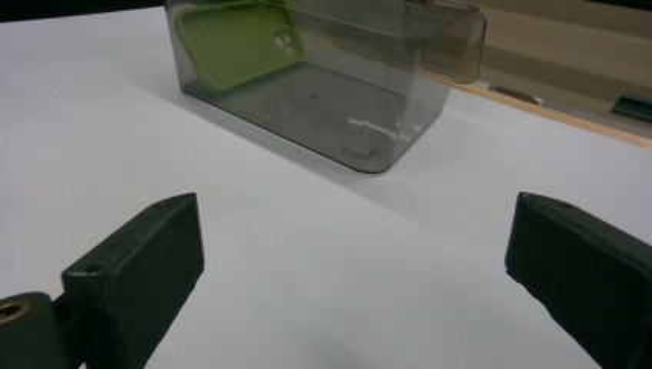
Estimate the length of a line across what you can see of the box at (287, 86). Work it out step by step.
True span ≈ 24.5 cm
Endpoints: (180, 86), (448, 86)
Span in pixels = 448 - 180 = 268 px
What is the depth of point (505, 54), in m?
1.26
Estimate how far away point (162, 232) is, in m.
0.07
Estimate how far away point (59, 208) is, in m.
0.19
